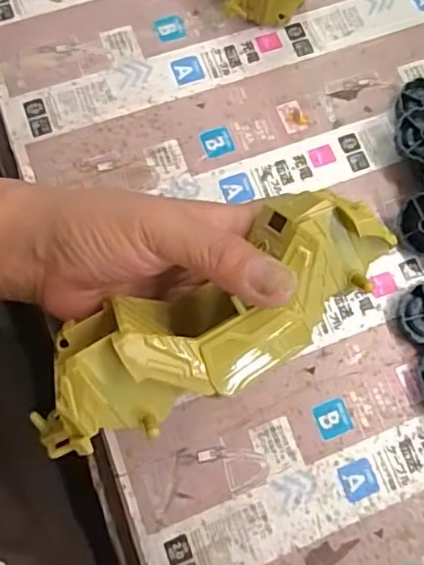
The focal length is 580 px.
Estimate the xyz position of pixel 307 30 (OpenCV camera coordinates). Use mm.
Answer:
(71, -185, 409)

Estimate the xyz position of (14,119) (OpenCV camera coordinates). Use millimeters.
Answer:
(-130, -110, 393)

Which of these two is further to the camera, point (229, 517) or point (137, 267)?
point (229, 517)

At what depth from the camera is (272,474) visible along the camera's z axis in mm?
333

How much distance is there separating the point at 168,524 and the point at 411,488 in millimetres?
138

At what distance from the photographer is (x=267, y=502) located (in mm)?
330

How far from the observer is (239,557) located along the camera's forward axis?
323 mm

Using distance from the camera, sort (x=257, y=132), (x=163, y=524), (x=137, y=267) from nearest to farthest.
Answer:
(x=137, y=267), (x=163, y=524), (x=257, y=132)

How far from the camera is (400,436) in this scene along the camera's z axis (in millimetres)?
338

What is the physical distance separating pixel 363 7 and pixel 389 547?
14.29 inches

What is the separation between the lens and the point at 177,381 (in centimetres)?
24.6

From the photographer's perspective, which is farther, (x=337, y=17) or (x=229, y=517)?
(x=337, y=17)

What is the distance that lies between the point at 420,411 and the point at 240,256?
6.93 inches

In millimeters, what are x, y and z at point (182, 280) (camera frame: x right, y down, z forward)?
(-13, -2, 292)

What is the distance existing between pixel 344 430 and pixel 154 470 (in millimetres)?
111

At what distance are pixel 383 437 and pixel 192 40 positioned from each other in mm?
296

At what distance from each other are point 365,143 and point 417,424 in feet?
0.611

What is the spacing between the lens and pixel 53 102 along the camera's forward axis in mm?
394

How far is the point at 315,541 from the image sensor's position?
1.067 ft

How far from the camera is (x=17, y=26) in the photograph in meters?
0.412

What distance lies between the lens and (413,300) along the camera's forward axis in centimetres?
35.0

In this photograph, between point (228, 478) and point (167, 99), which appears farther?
point (167, 99)

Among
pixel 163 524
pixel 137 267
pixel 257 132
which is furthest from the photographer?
pixel 257 132
